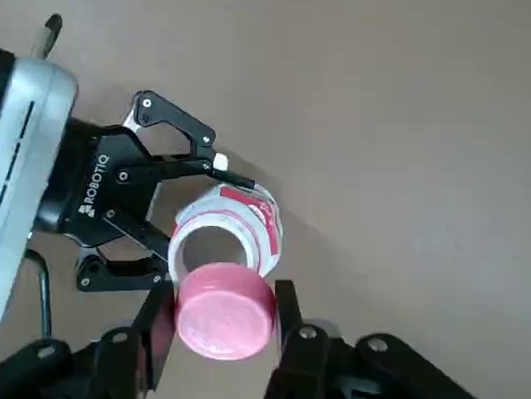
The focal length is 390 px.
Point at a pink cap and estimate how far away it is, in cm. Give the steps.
Location: (225, 301)
Edge pixels: (225, 263), (225, 360)
Span in the image = 360 - 263 = 97 px
Actual span ≈ 3.3 cm
Depth = focal length × actual span / span in the image = 390 × 3.3 / 97 = 13.3 cm
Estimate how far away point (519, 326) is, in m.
0.34
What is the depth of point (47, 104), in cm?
16.0
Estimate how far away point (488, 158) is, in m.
0.34
